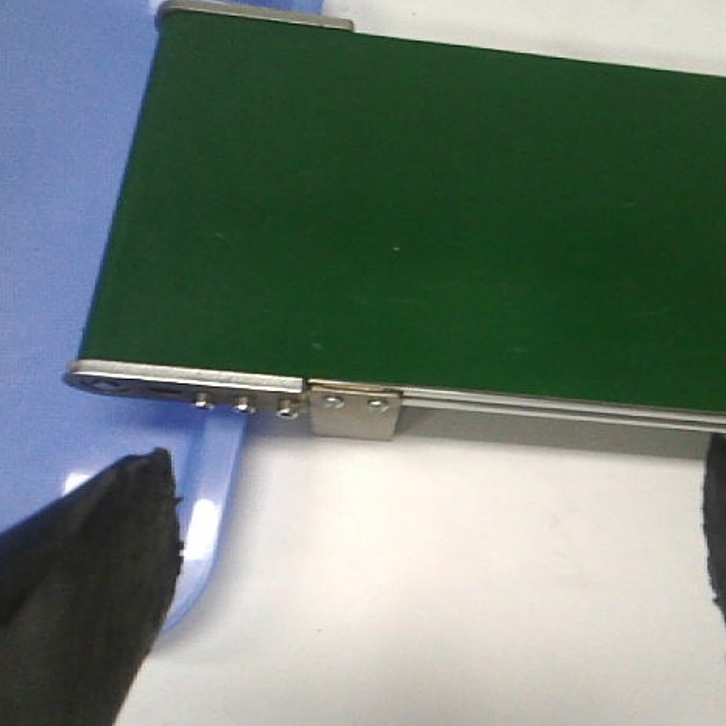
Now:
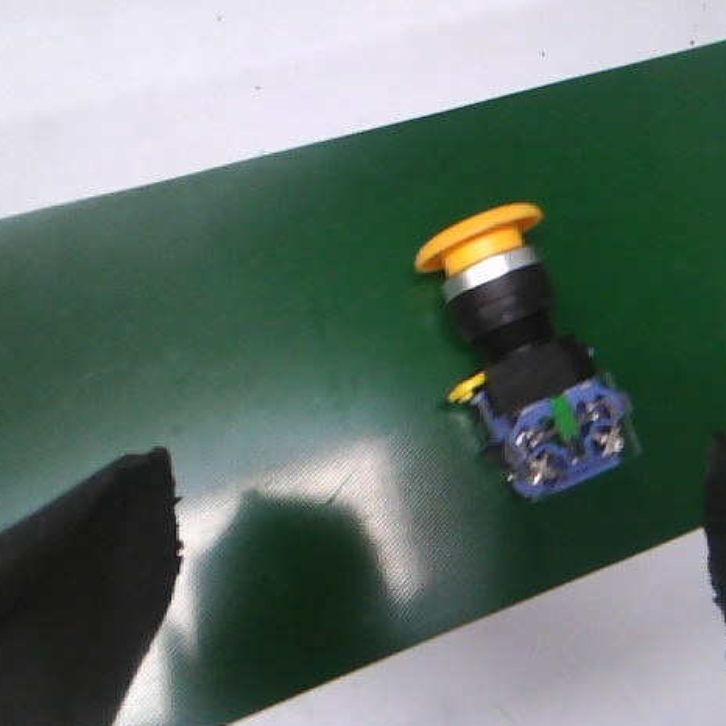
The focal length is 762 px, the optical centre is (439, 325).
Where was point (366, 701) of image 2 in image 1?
out of view
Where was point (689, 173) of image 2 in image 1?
out of view
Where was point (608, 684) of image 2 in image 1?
out of view
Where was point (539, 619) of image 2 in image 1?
out of view
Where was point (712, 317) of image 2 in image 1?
out of view
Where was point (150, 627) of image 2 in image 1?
on the gripper
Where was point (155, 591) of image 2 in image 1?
on the gripper
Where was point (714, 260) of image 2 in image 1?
out of view
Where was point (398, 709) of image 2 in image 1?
out of view
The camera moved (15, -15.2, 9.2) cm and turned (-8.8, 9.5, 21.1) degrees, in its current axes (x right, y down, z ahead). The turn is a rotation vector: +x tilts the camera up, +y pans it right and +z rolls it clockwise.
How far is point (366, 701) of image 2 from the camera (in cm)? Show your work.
Match in image 1: out of view, so can't triangulate
Depth ≈ 25.3 cm
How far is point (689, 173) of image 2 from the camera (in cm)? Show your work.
Match in image 1: out of view, so can't triangulate
Depth ≈ 25.0 cm
